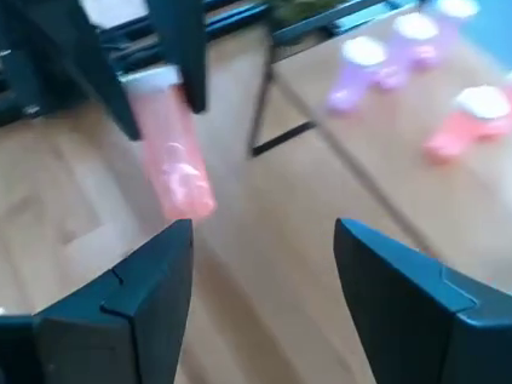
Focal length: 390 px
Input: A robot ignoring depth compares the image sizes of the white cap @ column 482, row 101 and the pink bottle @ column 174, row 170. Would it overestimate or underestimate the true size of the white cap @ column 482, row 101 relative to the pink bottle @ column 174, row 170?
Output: underestimate
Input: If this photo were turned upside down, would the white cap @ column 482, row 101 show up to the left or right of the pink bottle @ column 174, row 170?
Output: left
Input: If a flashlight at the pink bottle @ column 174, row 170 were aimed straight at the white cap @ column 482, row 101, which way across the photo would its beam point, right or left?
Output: right
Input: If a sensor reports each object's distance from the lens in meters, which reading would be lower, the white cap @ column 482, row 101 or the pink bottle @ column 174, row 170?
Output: the pink bottle
